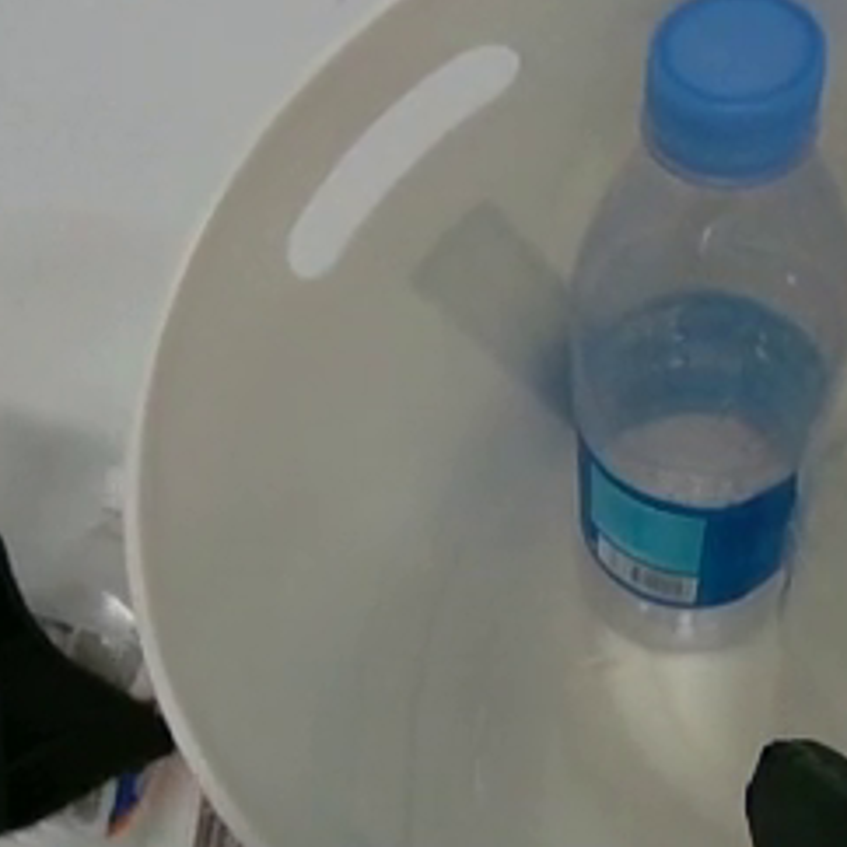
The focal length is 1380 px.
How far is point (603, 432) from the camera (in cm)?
32.9
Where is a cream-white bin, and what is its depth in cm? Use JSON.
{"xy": [306, 488], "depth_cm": 29.9}
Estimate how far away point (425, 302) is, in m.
0.316
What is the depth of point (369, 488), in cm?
31.9
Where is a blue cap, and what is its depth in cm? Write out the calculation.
Position in the image: (740, 57)
Opposite edges: (645, 85), (820, 85)
Size in the image = 820 - 645 = 175 px
Physical size ≈ 3.0 cm
Depth = focal length * physical size / size in the image = 1380 * 3.0 / 175 = 23.7 cm
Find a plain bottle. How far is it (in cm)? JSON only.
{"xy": [715, 295], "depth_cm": 28.4}
